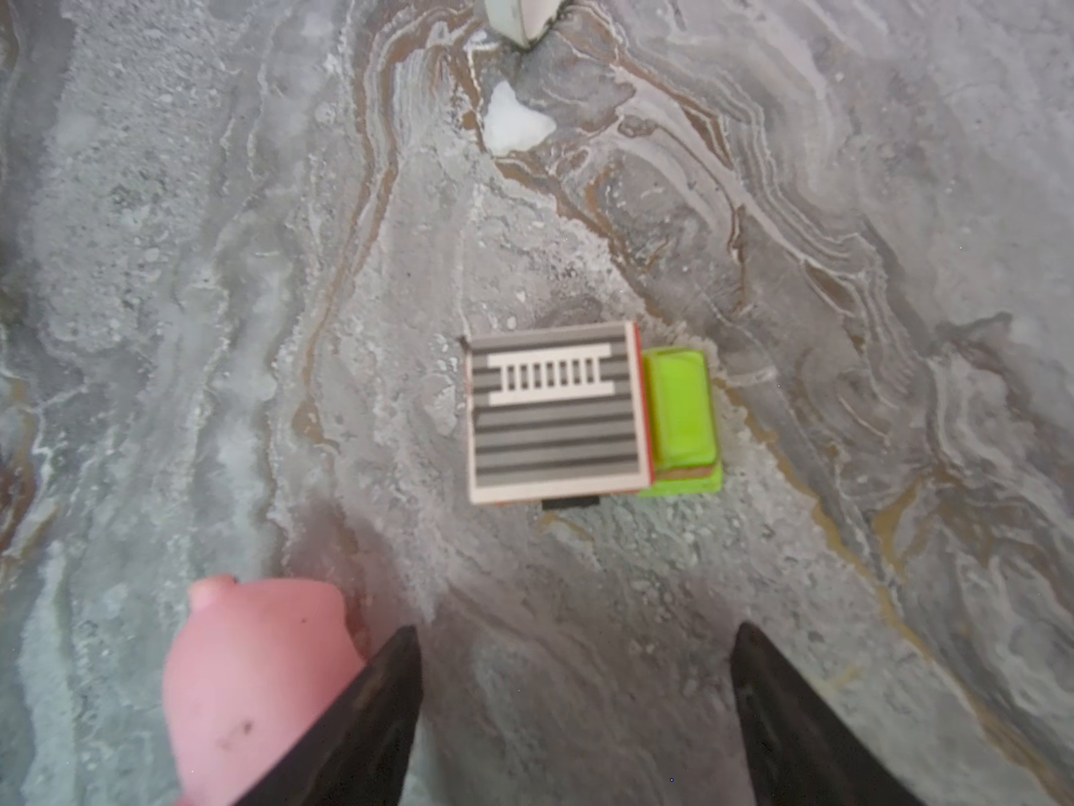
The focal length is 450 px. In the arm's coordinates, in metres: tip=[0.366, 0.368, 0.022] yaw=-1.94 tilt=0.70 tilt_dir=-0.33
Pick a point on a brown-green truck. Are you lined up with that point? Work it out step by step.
Brown-green truck: at (556, 411)
Spot straight below the gripper: (574, 646)
Gap right in the picture: about -0.002 m
Gap up in the picture: about 0.041 m
Picture right, in the arm's axes = (cos(yaw), sin(yaw)) = (cos(-1.94), sin(-1.94)) = (-0.361, -0.933)
Picture up, in the arm's axes = (-sin(yaw), cos(yaw)) = (0.933, -0.361)
Move = gap right * picture right + gap up * picture up = -0.002 * (-0.361, -0.933) + 0.041 * (0.933, -0.361) = (0.039, -0.013) m
Goal = tip + move = (0.366, 0.368) + (0.039, -0.013) = (0.405, 0.355) m
Length of the move = sqrt(0.039^2 + (-0.013)^2) = 0.041 m
Lined up (within 0.02 m)? 0.041 >= 0.02, so no
